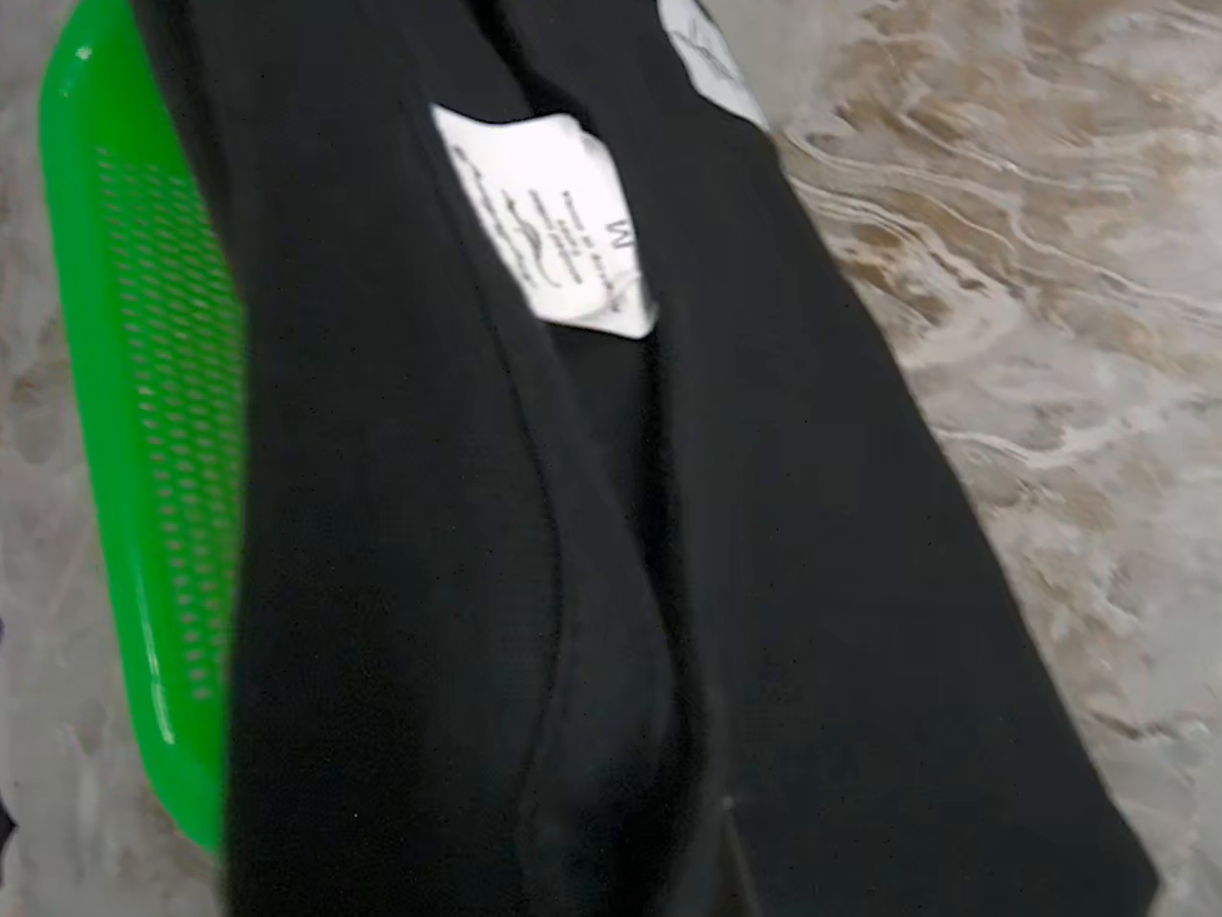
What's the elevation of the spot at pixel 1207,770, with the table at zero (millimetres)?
0 mm
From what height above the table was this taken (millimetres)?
362 mm
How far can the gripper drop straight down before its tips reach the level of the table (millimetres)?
263 mm
